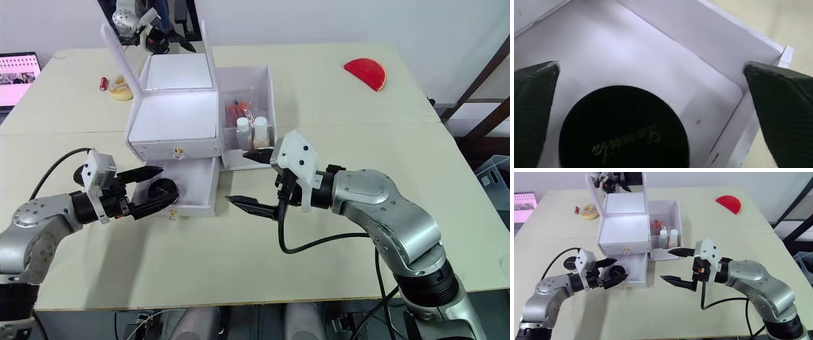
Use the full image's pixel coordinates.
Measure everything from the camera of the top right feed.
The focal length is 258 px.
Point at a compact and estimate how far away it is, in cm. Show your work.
Position in the image: (624, 144)
Endpoints: (559, 146), (688, 146)
Size in the image = 688 − 559 = 129 px
Actual size ≈ 5.1 cm
Distance = focal length × actual size ÷ size in the image = 258 × 5.1 ÷ 129 = 10.2 cm
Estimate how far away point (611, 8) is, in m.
0.20
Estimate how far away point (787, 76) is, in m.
0.07
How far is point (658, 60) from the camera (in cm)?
17.4
